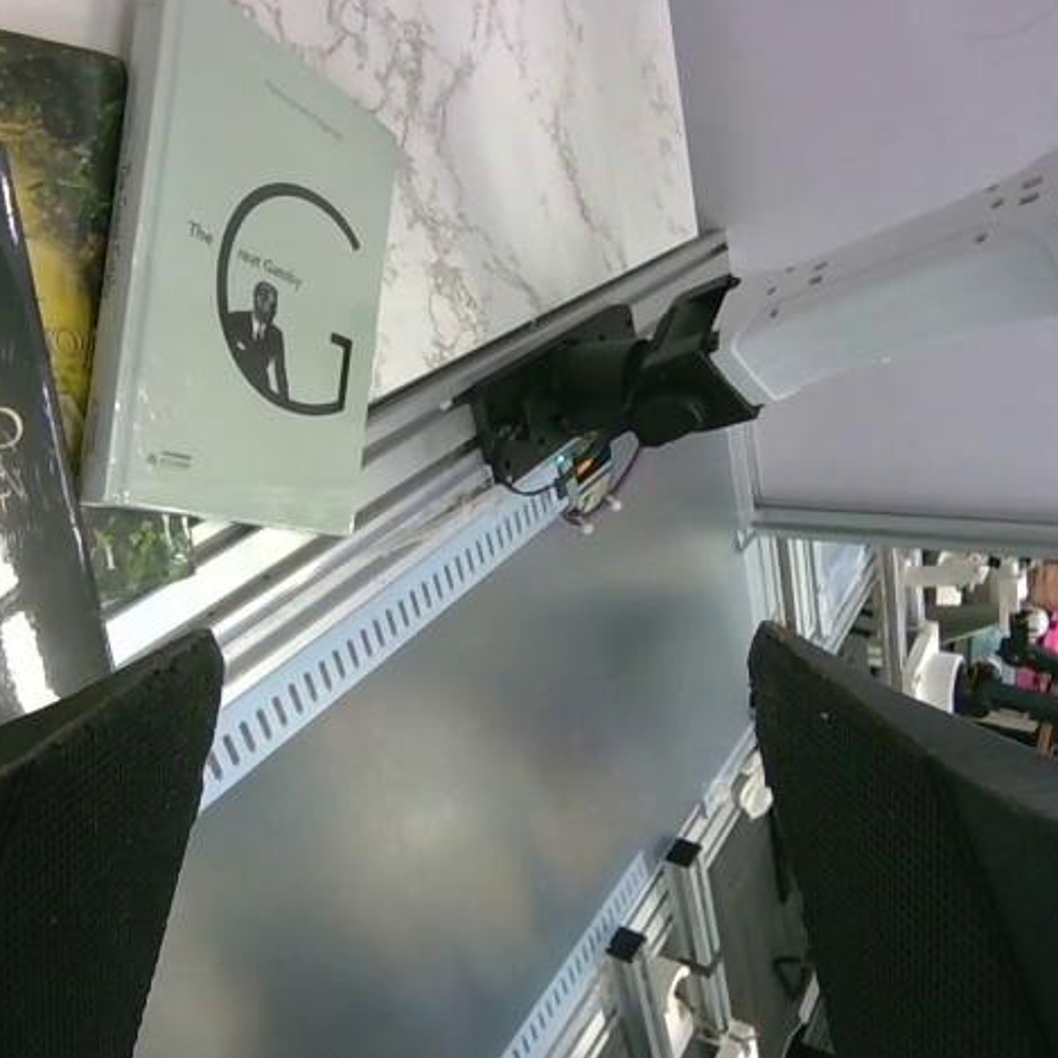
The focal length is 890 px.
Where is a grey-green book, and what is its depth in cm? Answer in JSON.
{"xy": [258, 174], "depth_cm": 38.7}
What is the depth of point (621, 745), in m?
0.736
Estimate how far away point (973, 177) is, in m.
0.684
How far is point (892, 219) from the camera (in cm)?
73.2
